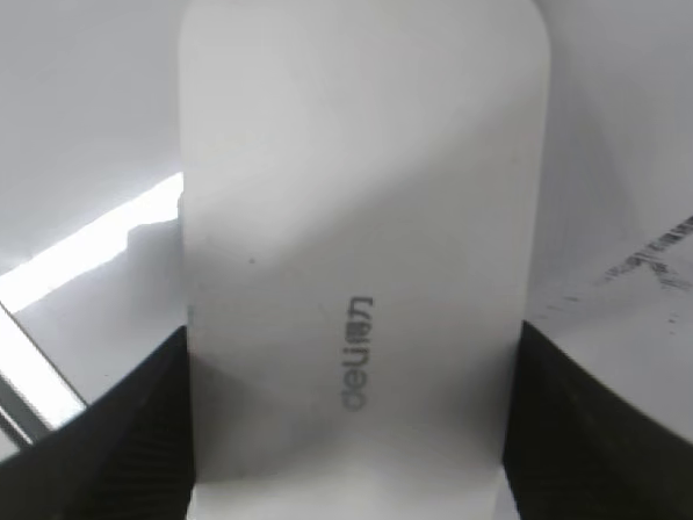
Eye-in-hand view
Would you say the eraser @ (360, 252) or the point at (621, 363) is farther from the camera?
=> The point at (621, 363)
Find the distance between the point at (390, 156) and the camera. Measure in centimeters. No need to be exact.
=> Around 10 centimeters
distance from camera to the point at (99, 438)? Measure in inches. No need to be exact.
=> Around 3 inches
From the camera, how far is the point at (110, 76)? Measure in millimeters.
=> Around 137 millimeters
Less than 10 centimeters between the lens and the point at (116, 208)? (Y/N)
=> N
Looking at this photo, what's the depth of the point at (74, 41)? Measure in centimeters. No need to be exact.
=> Around 13 centimeters
